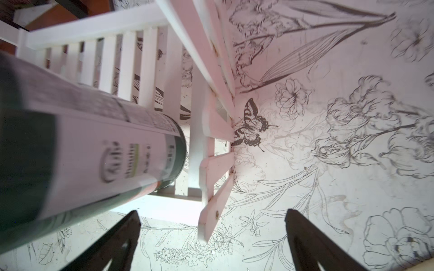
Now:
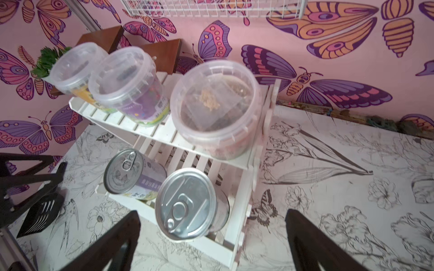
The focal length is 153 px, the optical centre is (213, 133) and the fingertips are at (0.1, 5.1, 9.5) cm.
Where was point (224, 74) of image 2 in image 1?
out of view
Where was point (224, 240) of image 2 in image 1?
[188, 189]
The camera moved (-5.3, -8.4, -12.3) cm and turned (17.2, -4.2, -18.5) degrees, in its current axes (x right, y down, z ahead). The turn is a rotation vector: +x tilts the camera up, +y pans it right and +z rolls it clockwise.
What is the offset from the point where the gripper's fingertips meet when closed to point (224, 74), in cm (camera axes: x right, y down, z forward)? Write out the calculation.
Same point in image 1: out of view, so can't triangulate
Depth by eye ≈ 12.6 cm
Right of the camera ≈ 0.9 cm
Down from the camera ≈ -4.5 cm
From the fingertips = (right, down, depth) − fingertips = (0.9, -4.5, 12.6) − (0.1, 5.1, 9.5) = (0.8, -9.6, 3.1) cm
Is that point where the fingertips would close? no
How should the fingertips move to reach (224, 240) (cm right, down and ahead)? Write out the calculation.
Same point in image 1: (188, 189)
Lens distortion: small
With the camera's turn undone = (188, 189) rotated by (-17.2, 4.2, 18.5) degrees = (169, 236)
Parallax in x = 169 − 224 = -55 px
Pixels from centre = 169 − 213 = -44 px
Depth = (focal length × move right − pixels from centre × move ahead) / parallax = (153 × (-5.3) − (-44) × (-12.3)) / (-55) = (-810.9 − 541.2) / (-55) = -1352.1 / (-55) = 24.6 cm
Right of the camera ≈ 1.7 cm
Down from the camera ≈ 16.2 cm
From the fingertips = (right, down, depth) − fingertips = (1.7, 16.2, 24.6) − (0.1, 5.1, 9.5) = (1.6, 11.1, 15.1) cm
Is that point where the fingertips would close? no
